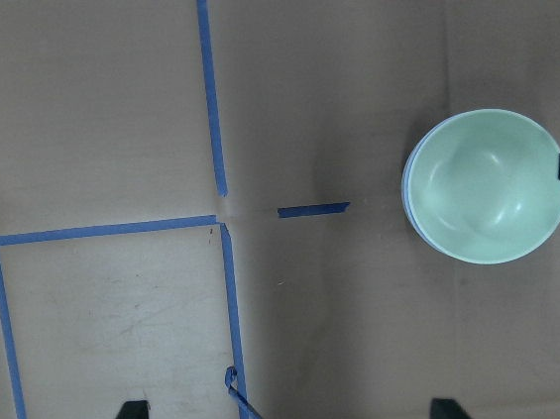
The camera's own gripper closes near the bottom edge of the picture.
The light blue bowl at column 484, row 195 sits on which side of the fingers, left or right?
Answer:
Right
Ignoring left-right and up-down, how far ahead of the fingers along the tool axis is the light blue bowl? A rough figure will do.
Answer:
~31 cm
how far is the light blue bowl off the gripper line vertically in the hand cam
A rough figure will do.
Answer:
Up 7 cm
